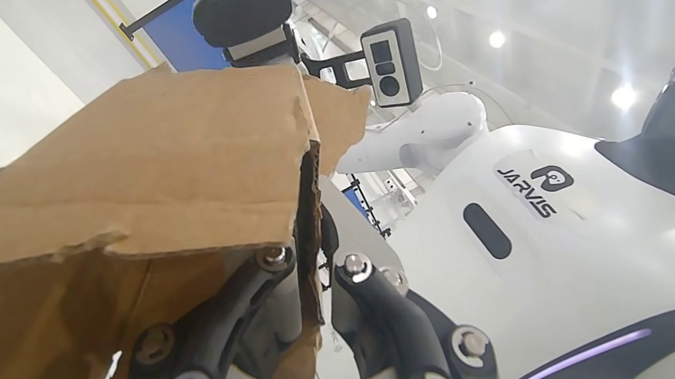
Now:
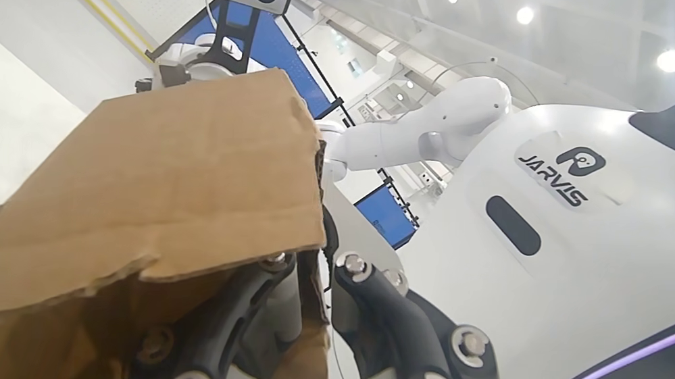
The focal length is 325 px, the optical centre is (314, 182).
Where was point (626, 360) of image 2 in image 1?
[578, 357]
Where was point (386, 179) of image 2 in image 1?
[353, 182]
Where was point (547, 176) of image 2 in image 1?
[522, 189]
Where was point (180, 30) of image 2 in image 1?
[159, 7]
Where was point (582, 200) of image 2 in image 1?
[552, 213]
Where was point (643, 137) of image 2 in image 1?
[606, 162]
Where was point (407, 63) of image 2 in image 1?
hidden
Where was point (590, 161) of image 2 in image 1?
[560, 179]
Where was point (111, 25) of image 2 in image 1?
out of view
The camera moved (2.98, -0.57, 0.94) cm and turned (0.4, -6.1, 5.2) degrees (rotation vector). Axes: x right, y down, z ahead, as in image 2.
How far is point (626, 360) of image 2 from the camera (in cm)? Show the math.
Match in image 1: (578, 357)
Lens distortion: too large to triangulate
Depth ≈ 22.9 cm
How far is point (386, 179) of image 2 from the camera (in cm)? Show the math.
Match in image 1: (353, 182)
Lens distortion: small
With the camera's turn undone = (353, 182) rotated by (-0.4, 6.1, -5.2) degrees = (389, 179)
Parallax in x = 389 - 386 = 3 px, too small to triangulate
Depth ≈ 417.5 cm
